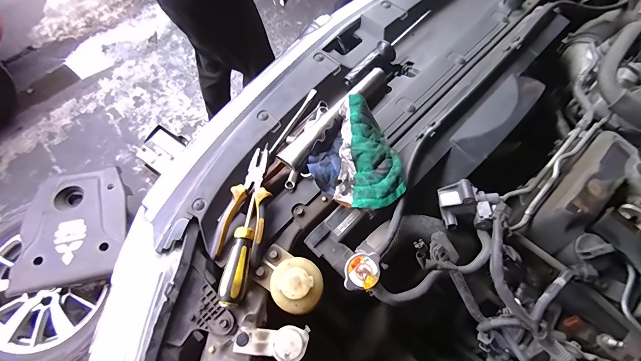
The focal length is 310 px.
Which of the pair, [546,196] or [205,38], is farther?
[205,38]

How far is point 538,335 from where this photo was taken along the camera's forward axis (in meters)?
0.374

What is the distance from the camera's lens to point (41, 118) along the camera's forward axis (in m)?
1.753

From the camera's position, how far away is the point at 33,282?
1.118 meters

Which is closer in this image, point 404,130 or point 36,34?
point 404,130

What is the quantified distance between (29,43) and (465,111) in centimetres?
256.0

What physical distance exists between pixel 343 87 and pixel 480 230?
33.7cm

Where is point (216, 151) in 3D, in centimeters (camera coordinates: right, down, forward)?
(-17.7, -4.9, 52.8)

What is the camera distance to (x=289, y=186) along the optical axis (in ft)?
1.620

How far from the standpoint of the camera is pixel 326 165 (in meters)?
0.472

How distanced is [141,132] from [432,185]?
1.729 m

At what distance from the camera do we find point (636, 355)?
376 millimetres

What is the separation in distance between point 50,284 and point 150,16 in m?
1.785

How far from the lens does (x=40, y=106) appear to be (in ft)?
6.015

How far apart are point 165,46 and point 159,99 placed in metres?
0.397

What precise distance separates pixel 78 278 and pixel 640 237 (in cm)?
151.4

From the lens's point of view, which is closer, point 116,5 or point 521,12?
point 521,12

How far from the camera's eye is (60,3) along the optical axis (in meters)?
2.035

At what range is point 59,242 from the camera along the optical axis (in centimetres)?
115.8

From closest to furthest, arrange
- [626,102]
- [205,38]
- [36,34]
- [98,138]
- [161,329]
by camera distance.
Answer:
[161,329], [626,102], [205,38], [98,138], [36,34]

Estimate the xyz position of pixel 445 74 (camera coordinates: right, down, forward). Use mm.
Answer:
(227, -192, 567)

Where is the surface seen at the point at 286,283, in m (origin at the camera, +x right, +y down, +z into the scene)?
(-0.045, 0.136, 0.413)

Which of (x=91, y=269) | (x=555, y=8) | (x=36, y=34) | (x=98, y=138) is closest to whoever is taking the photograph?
(x=555, y=8)
